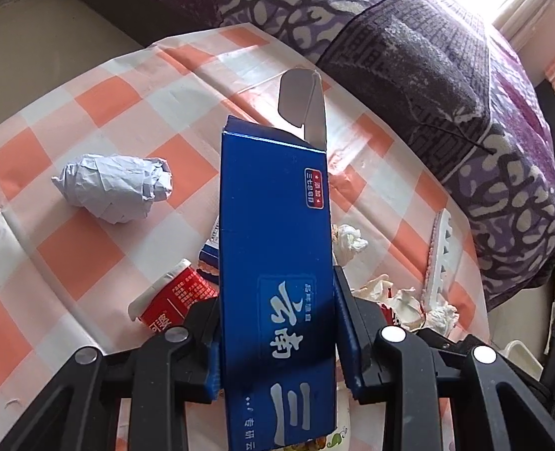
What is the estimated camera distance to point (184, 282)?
17.9 cm

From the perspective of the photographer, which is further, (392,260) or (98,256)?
(392,260)

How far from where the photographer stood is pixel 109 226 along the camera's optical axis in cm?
21.9

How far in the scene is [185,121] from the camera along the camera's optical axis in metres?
0.28

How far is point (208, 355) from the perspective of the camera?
0.08m

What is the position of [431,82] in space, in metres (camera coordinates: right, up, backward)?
(0.218, 0.199, -0.362)

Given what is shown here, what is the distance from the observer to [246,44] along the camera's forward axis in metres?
0.36

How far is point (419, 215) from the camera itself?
33.8 cm

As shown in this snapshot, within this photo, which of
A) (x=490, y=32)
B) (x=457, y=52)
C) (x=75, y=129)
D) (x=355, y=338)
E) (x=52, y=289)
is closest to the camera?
(x=355, y=338)

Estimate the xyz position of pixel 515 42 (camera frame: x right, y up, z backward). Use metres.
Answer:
(1.621, 1.203, -1.338)

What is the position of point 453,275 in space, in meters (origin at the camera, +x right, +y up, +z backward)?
(0.212, -0.065, -0.327)

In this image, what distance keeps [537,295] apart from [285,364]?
1.23 m

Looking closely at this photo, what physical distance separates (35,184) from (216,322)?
0.756ft

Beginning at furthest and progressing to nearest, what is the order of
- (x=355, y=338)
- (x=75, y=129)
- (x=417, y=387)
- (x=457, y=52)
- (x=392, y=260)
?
1. (x=457, y=52)
2. (x=392, y=260)
3. (x=75, y=129)
4. (x=355, y=338)
5. (x=417, y=387)

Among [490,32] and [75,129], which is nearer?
[75,129]

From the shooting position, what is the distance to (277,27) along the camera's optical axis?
1.339ft

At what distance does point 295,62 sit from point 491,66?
21.30 inches

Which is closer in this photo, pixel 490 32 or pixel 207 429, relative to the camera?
pixel 207 429

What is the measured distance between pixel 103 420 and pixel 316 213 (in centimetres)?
8.9

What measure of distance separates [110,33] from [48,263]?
0.76m

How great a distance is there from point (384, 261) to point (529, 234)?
316 millimetres

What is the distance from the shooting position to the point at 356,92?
40.7 centimetres

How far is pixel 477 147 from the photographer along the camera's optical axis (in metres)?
0.37
